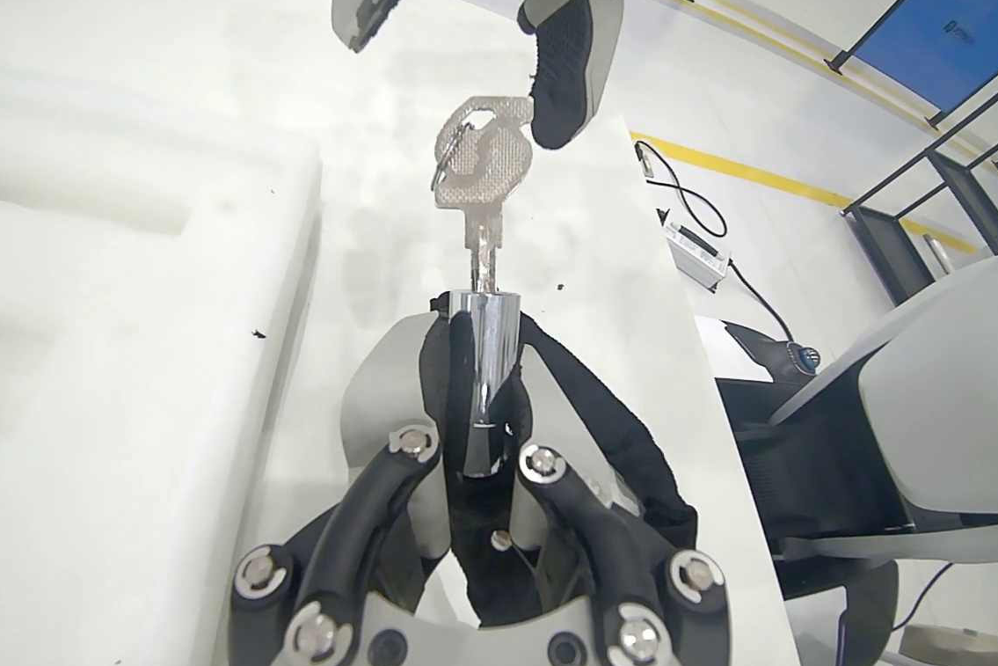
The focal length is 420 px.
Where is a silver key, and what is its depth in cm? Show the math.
Pixel: (483, 164)
Edges: (431, 186), (508, 194)
Size in pixels = √((508 − 431)² + (194 − 186)²) = 77 px
Actual size ≈ 2.1 cm
Distance = focal length × actual size / size in pixels = 420 × 2.1 / 77 = 11.5 cm
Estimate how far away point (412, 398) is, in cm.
8.6
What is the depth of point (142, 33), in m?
0.266
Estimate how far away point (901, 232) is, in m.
1.805
